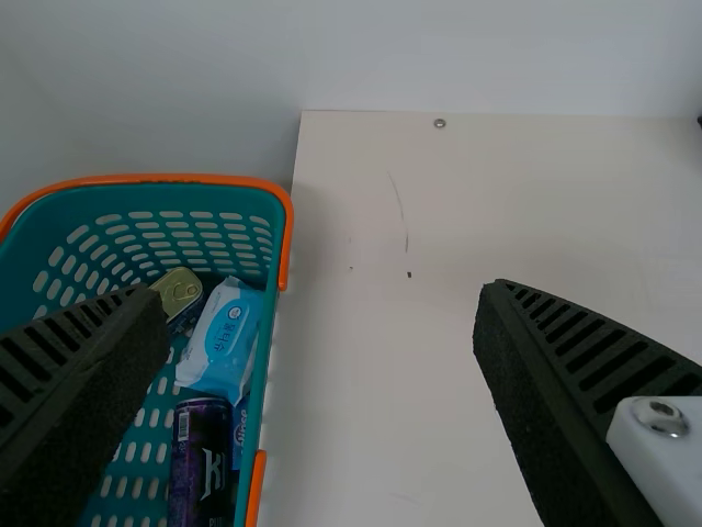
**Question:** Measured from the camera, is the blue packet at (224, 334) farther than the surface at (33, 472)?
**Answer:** Yep

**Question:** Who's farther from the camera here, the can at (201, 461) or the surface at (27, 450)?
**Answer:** The can at (201, 461)

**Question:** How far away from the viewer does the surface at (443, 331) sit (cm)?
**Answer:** 39.7 cm

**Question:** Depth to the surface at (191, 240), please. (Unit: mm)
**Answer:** 511 mm

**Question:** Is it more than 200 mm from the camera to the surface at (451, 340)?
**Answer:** Yep

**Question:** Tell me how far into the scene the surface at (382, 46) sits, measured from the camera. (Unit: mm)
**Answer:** 458 mm

